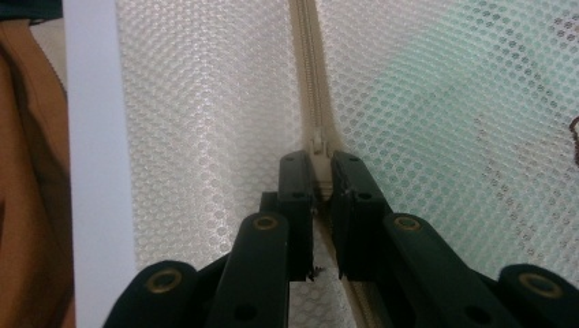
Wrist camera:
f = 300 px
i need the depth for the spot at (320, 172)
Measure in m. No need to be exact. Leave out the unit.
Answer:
0.10
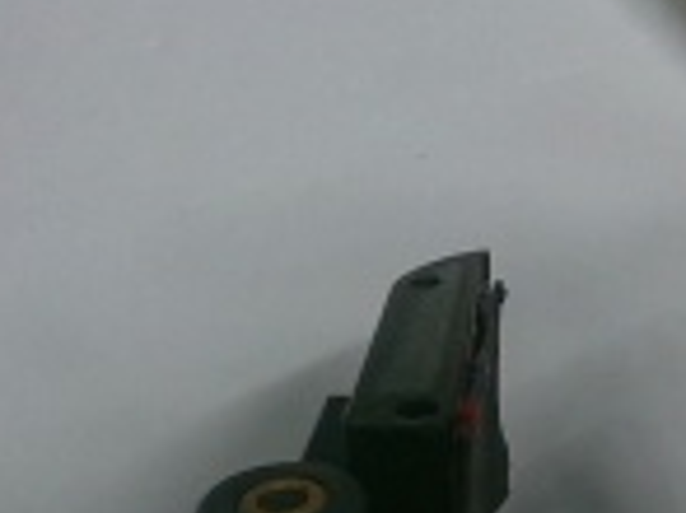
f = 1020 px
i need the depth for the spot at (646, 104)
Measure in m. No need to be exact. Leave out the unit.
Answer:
0.15
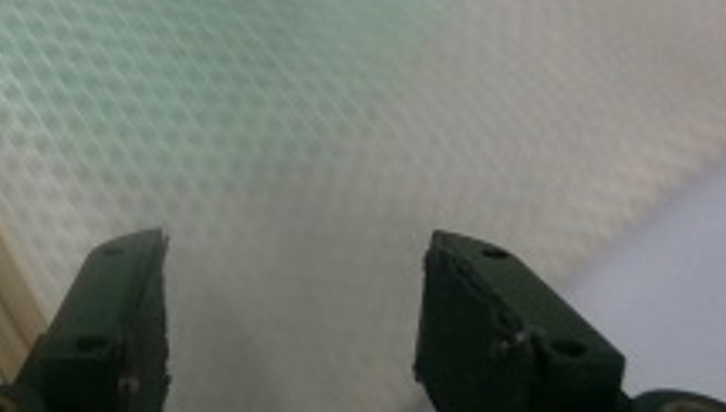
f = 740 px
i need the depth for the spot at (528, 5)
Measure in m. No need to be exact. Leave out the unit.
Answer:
0.18
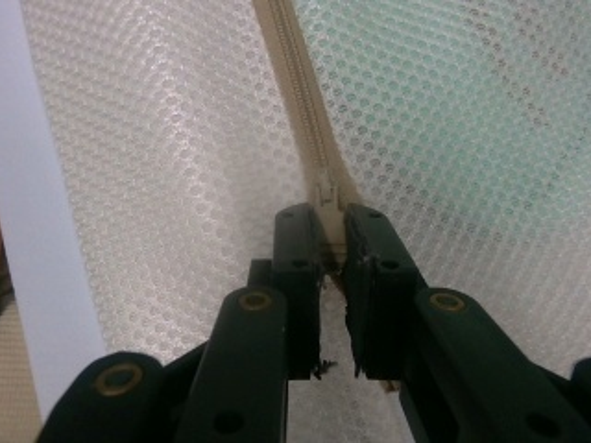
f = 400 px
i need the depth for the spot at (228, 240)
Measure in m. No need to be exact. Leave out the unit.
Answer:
0.13
